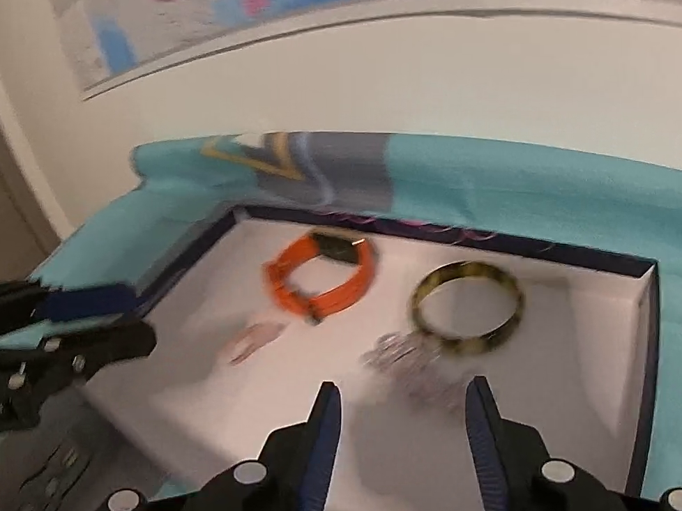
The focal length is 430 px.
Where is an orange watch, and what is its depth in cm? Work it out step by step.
Location: (334, 244)
Endpoints: (276, 302), (370, 244)
Apparent size = sqrt((370 - 276)^2 + (302 - 244)^2) = 110 px
Physical size: about 6.6 cm
Depth = focal length * physical size / apparent size = 430 * 6.6 / 110 = 25.8 cm
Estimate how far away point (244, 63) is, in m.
0.347
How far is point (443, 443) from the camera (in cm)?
17.9
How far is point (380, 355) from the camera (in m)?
0.220
